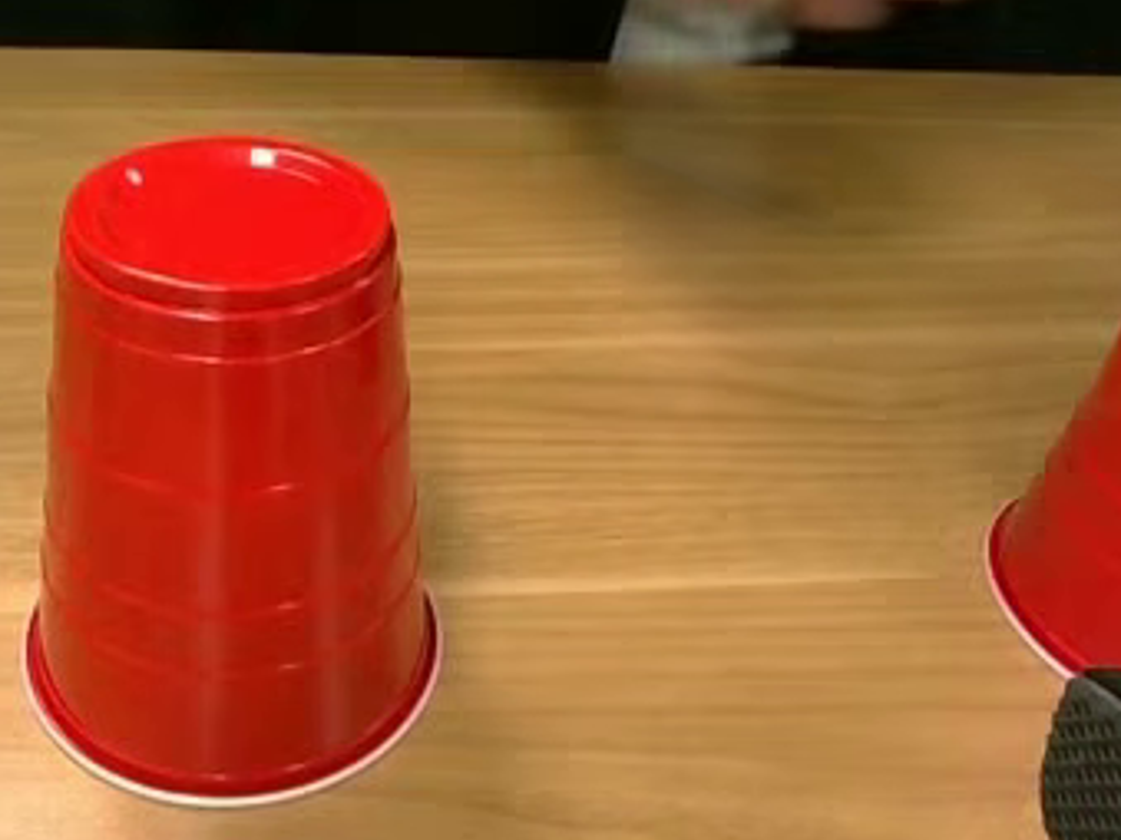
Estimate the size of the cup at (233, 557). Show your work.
Real span ≈ 13.6 cm
Endpoints: (233, 140), (233, 805)
Span in the image = 805 − 140 = 665 px
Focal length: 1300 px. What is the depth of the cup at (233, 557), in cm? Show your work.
Depth = focal length × real span / span in the image = 1300 × 13.6 / 665 = 26.6 cm
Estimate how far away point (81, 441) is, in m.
0.24
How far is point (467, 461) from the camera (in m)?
0.36
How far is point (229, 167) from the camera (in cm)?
25.8
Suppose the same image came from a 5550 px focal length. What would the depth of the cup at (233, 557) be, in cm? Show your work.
Depth = focal length × real span / span in the image = 5550 × 13.6 / 665 = 113.5 cm
